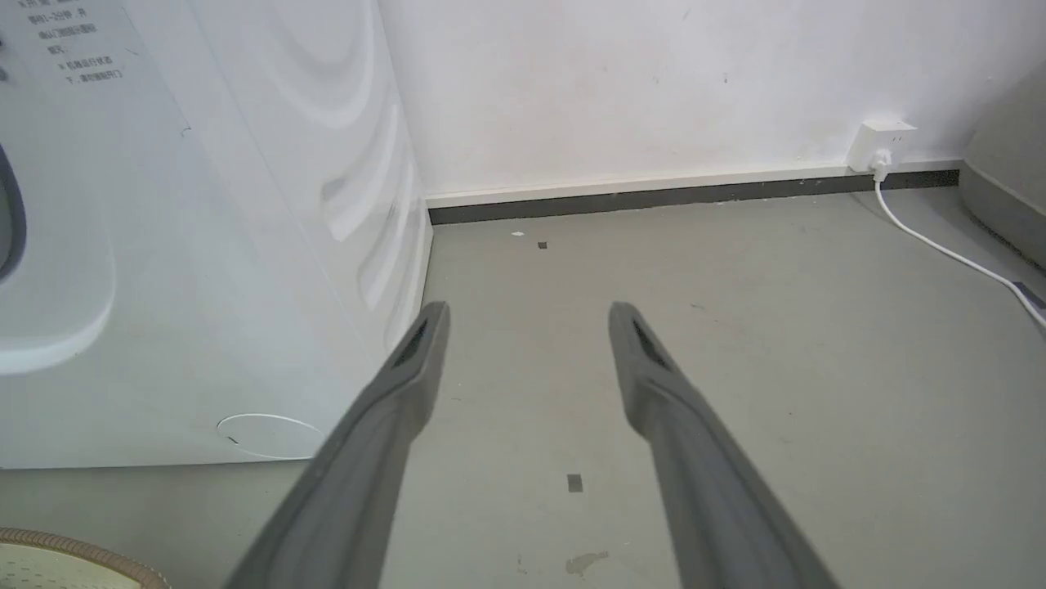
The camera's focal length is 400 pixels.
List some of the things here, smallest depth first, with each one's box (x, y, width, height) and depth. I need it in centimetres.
1. white washing machine: [0, 0, 431, 469]; 24.5 cm
2. white wall socket: [846, 120, 72, 53]; 75.4 cm
3. white power cord: [871, 150, 175, 179]; 76.4 cm

